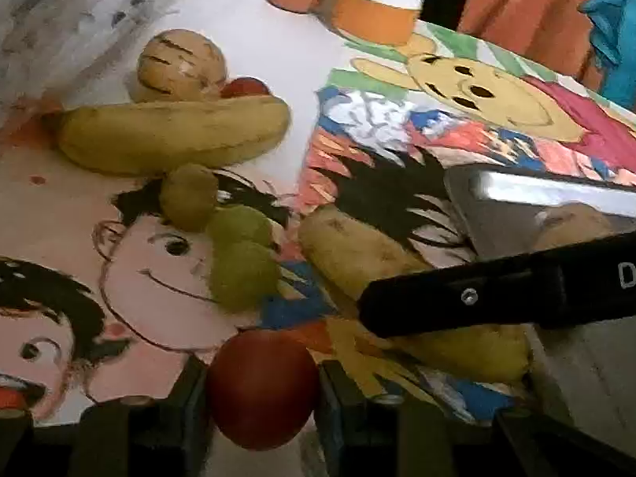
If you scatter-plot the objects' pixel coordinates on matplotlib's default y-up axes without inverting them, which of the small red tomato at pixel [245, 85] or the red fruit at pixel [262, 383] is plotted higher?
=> the red fruit
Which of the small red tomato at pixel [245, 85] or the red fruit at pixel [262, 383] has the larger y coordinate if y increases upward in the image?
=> the small red tomato
